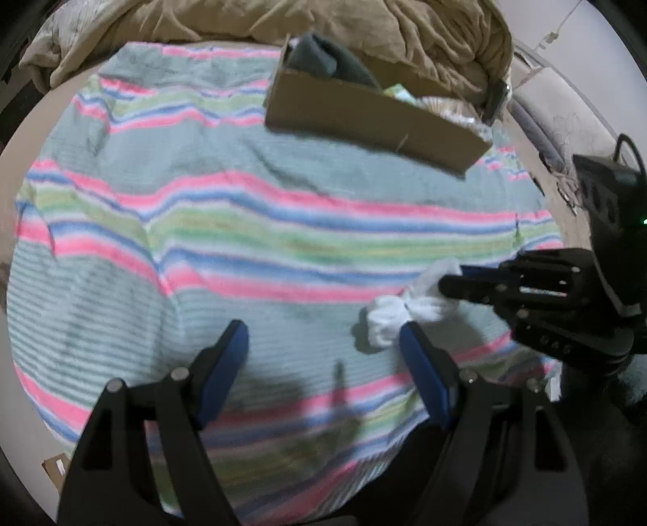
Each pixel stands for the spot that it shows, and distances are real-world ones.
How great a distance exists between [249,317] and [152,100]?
27.3cm

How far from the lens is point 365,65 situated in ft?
0.805

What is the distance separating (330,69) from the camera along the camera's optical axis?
159mm

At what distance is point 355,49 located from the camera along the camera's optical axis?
0.226 meters

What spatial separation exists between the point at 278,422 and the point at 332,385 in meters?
0.049

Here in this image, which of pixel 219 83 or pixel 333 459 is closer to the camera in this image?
pixel 333 459

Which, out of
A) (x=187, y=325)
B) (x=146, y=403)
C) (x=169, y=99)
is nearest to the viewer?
(x=146, y=403)

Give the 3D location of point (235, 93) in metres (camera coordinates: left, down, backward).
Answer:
(0.103, -0.203, -0.237)

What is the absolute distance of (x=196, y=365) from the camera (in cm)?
8.0

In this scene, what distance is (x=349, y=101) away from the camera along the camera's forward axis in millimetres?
190

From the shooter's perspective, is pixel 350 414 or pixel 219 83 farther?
pixel 219 83

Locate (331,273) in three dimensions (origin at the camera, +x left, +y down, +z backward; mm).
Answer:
(-9, 9, -202)

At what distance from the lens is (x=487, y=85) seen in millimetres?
465

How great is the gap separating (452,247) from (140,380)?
0.300 meters

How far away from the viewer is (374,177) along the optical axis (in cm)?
23.3

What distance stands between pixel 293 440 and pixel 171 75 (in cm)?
41.9

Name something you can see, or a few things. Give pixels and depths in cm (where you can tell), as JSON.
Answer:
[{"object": "cardboard box", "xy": [375, 121], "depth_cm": 21.2}, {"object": "dark grey garment", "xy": [323, 56], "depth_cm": 15.3}, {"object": "rumpled tan duvet", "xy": [404, 36]}, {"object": "white cloth", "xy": [387, 319]}]

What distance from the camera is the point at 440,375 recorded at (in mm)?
72
